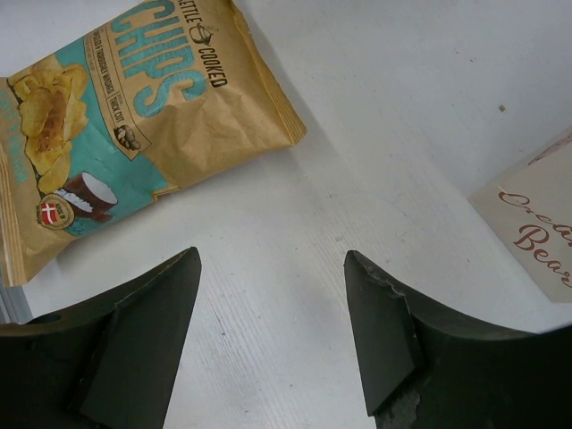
the bear-printed paper bag near [525, 205] offset from gripper (L/R) (millimeters; use signs: + is right) = 179
the chips bag near [164, 98] offset from gripper (L/R) (millimeters; use signs: + is right) = -82
the bear-printed paper bag near [525, 205] forward distance from tips along the gripper's axis (millimeters) = 87
fingers to the chips bag near [164, 98] forward along the gripper's pointing direction (millimeters) = 141
